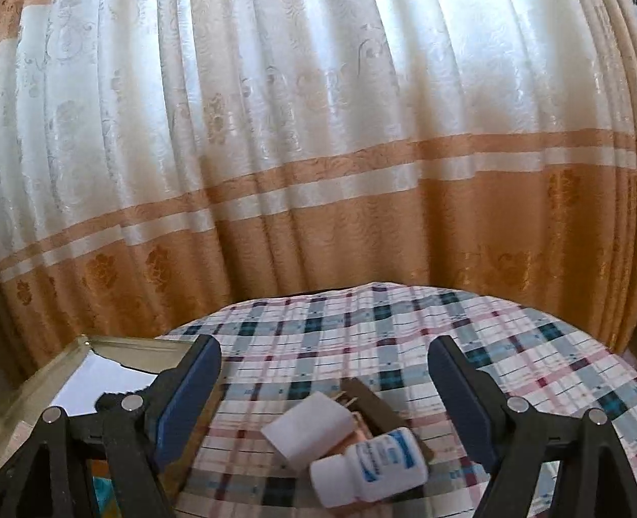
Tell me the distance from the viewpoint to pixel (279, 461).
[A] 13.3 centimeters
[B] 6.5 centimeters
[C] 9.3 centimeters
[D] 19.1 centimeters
[D]
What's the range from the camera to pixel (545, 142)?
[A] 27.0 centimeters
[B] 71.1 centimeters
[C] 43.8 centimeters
[C]
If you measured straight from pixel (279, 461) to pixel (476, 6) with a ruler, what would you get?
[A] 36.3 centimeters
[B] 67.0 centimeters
[B]
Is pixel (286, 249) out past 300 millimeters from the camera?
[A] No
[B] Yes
[B]
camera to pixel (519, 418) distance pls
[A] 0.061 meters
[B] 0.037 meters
[A]
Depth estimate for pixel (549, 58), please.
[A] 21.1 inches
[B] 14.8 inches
[B]
